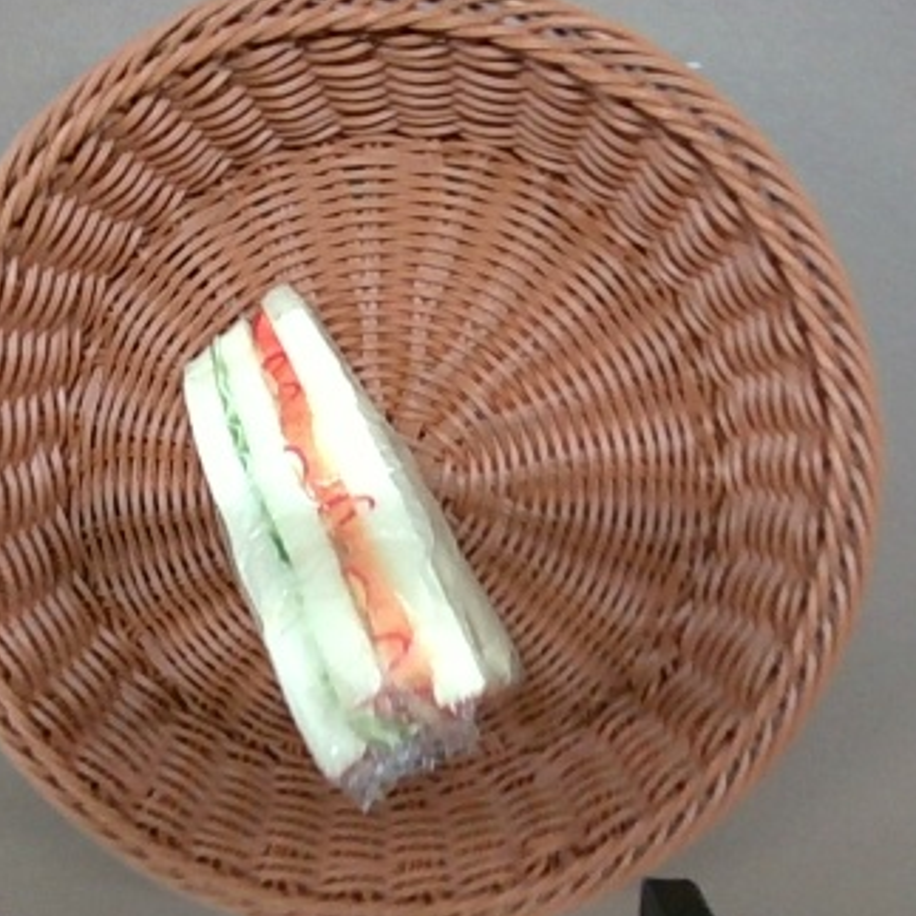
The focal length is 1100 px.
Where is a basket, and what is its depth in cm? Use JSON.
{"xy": [58, 699], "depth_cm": 36.7}
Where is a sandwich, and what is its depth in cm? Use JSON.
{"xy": [338, 543], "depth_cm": 29.4}
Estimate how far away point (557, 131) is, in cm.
33.3
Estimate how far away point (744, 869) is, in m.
0.413
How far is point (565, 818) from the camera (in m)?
0.372
